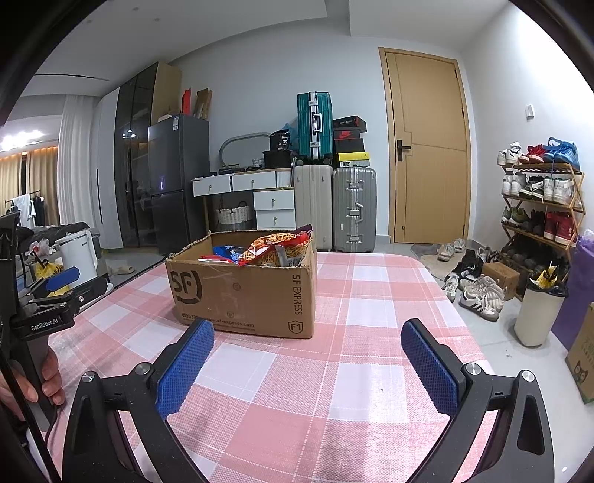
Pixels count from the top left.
Depth of the spot at pixel (354, 196) from the viewer? Reply in plain English.
Answer: It's 2.0 m away.
What's the camera's distance to the spot at pixel (268, 294)? Reply in plain English.
Answer: Roughly 0.3 m.
does the spot at pixel (280, 112) exceed 1.4 m in distance from the camera
Write 1 for yes and 0 for no.
Answer: 1
Tell me the distance between the spot at pixel (280, 112) and the spot at pixel (336, 112). Reply in plain English.
Answer: roughly 0.7 m
